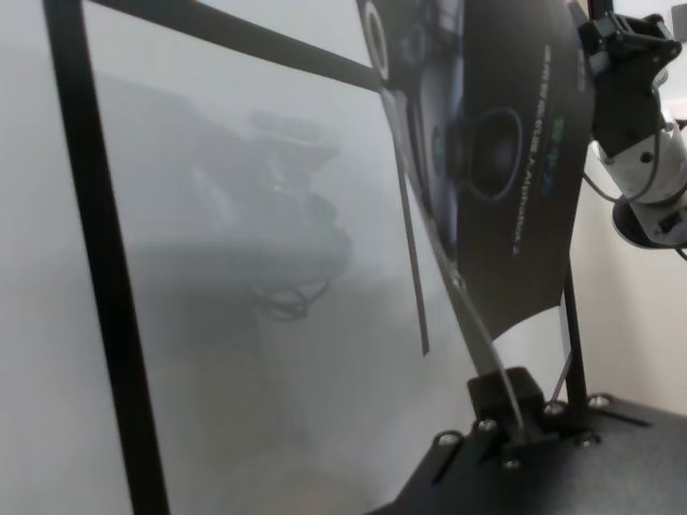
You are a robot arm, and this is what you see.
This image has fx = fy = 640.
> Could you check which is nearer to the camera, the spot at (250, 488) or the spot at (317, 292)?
The spot at (250, 488)
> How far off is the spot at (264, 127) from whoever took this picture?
About 0.310 m
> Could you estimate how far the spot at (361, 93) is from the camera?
About 0.424 m
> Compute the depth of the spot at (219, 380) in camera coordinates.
About 0.258 m
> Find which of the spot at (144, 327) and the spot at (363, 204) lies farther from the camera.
The spot at (363, 204)
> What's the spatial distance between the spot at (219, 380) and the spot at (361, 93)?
About 0.238 m
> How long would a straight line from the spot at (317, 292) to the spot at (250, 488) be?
About 0.112 m
